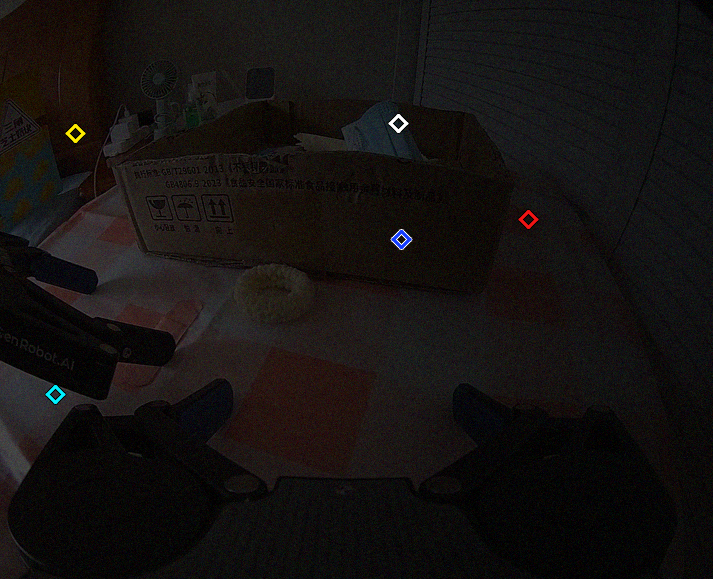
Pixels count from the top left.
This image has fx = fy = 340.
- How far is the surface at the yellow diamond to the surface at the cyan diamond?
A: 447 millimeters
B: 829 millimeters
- B
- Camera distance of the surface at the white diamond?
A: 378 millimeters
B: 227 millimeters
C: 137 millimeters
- B
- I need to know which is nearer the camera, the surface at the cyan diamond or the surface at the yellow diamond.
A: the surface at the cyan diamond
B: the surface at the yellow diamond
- A
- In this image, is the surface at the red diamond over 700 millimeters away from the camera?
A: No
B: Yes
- A
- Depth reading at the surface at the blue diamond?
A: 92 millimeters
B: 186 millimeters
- B
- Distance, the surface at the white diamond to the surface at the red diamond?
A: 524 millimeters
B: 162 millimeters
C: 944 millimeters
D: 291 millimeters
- B
